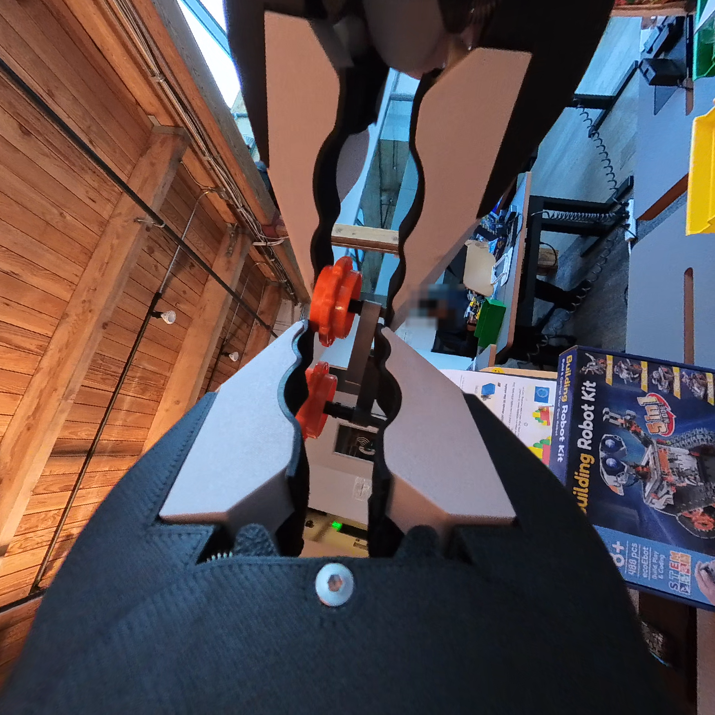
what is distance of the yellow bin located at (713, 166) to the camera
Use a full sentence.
The depth of the yellow bin located at (713, 166) is 530 mm.
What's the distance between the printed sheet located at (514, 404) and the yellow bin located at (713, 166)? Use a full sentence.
In the real scene, the printed sheet located at (514, 404) and the yellow bin located at (713, 166) are separated by 479 mm, point to point.
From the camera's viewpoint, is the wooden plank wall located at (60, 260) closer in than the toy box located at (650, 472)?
No
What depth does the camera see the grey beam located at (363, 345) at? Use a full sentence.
The depth of the grey beam located at (363, 345) is 140 mm.
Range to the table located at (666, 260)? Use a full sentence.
The distance between the lens and the table located at (666, 260) is 703 mm.
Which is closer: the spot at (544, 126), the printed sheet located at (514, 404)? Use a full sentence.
Looking at the spot at (544, 126) and the printed sheet located at (514, 404), what sits nearer the lens is the spot at (544, 126).
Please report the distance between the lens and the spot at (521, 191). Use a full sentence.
In this image, the depth of the spot at (521, 191) is roughly 2240 mm.
